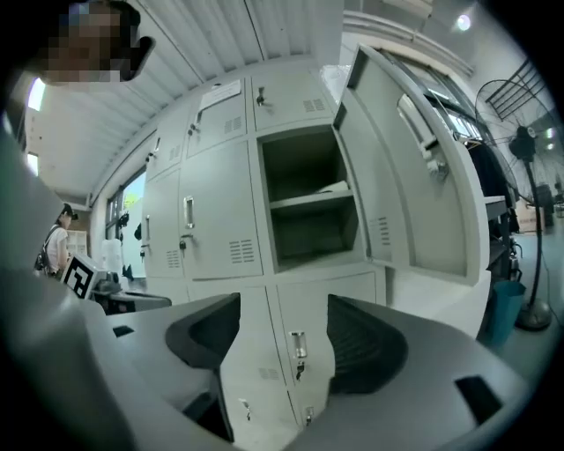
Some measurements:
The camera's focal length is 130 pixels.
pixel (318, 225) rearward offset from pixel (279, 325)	15.7 inches
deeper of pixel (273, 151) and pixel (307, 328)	pixel (273, 151)
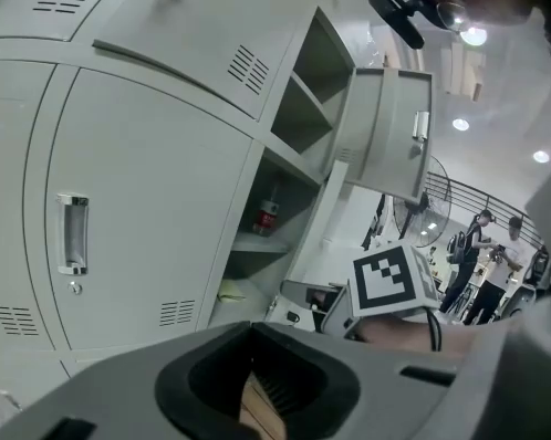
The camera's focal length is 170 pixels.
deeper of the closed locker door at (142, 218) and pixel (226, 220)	pixel (226, 220)
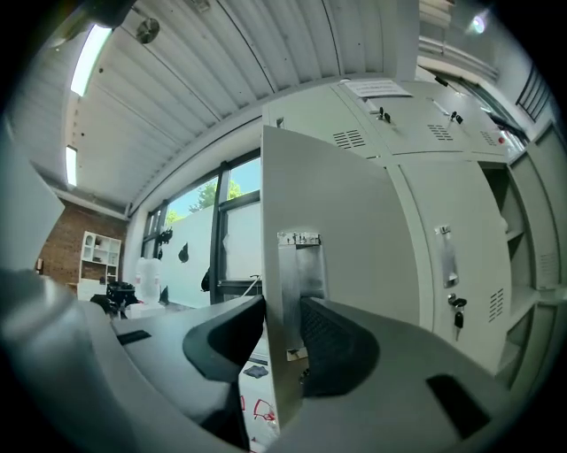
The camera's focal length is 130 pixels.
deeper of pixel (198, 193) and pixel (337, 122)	pixel (198, 193)
